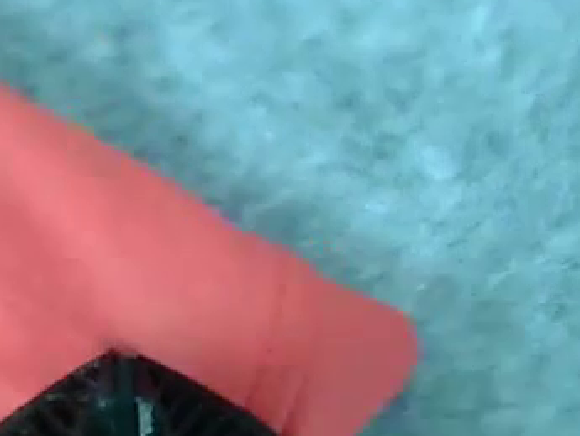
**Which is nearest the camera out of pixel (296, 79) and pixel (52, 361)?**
pixel (296, 79)

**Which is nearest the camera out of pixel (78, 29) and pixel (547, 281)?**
pixel (78, 29)

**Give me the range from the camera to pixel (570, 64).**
11.5 cm

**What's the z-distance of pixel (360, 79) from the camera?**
10.9 cm

